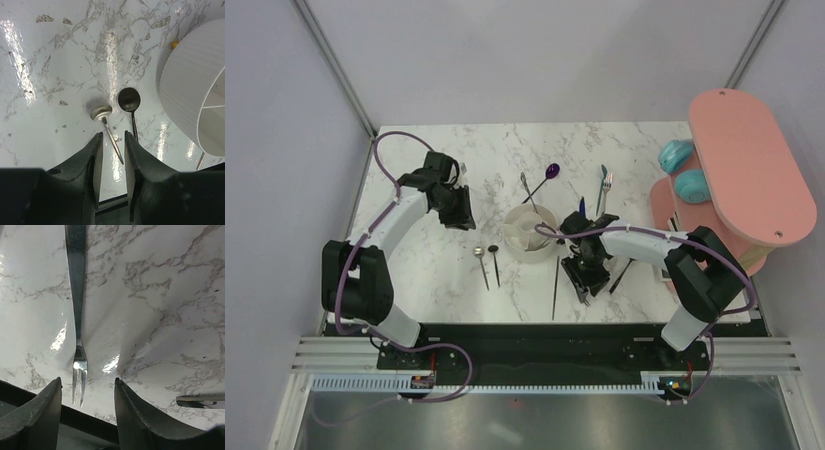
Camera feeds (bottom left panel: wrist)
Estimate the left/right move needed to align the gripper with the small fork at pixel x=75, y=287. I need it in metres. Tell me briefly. Best guess: 0.004 m to the left.
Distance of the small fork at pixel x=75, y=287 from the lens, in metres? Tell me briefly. Somewhere near 0.103 m.
